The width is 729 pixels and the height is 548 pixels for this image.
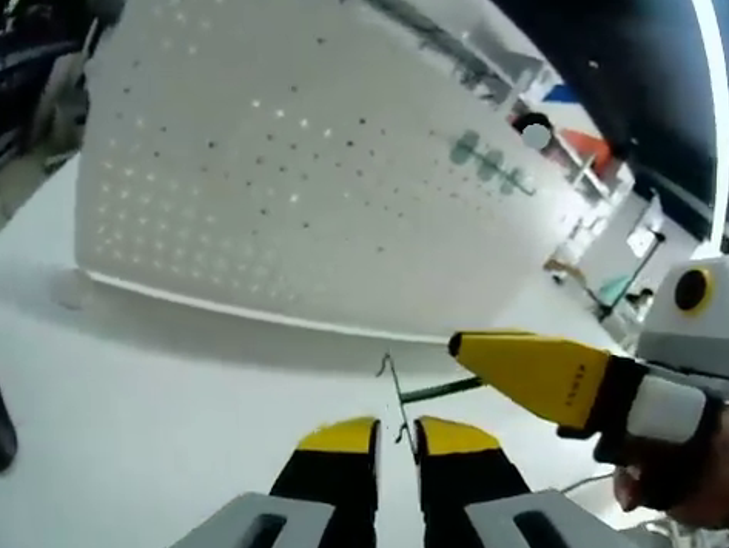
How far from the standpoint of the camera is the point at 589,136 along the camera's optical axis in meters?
3.41

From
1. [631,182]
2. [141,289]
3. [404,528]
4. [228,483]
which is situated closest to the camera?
[228,483]

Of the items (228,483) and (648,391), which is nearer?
(648,391)

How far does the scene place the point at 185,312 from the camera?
1.194ft

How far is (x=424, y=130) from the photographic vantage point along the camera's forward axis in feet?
1.07

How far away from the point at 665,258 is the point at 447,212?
5.73 meters

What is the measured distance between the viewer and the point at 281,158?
302 millimetres

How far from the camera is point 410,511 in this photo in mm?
293

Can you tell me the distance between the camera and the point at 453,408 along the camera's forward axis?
0.47 m

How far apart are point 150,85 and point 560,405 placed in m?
0.35

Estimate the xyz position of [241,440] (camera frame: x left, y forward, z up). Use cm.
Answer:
(12.5, 28.0, -16.4)

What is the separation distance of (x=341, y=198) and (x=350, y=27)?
181 mm

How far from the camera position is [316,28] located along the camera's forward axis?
22.8 centimetres

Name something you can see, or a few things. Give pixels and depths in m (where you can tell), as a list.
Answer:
- thin wire hook assembly (399,397)
- white table (173,380): 0.288 m
- white perforated mounting plate (279,164): 0.306 m

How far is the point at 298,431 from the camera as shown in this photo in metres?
0.32

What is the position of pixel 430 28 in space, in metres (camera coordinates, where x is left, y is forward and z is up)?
(-0.468, 1.974, 1.886)

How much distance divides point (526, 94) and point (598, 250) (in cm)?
322.6

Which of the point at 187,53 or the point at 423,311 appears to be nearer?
the point at 187,53
